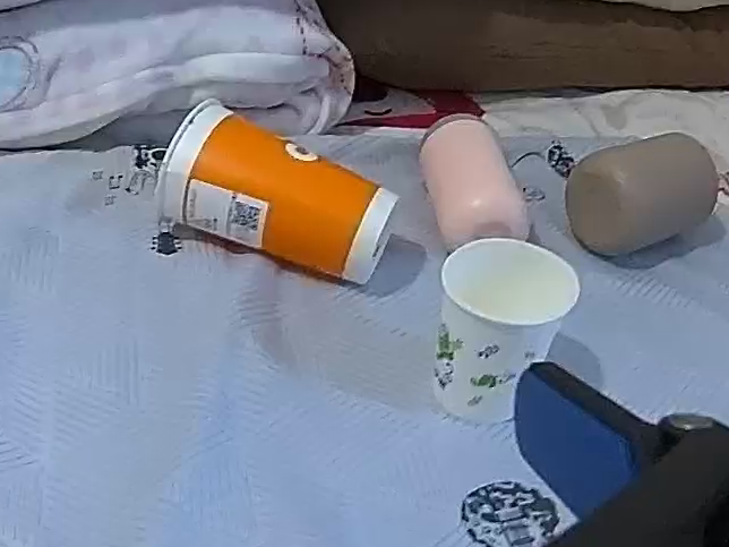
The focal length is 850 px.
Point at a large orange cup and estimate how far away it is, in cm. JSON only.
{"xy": [238, 182], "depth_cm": 50.5}
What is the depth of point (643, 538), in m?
0.07
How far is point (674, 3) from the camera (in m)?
0.81
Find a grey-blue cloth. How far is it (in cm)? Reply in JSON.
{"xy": [220, 422], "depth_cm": 41.6}
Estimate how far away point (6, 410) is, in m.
0.41
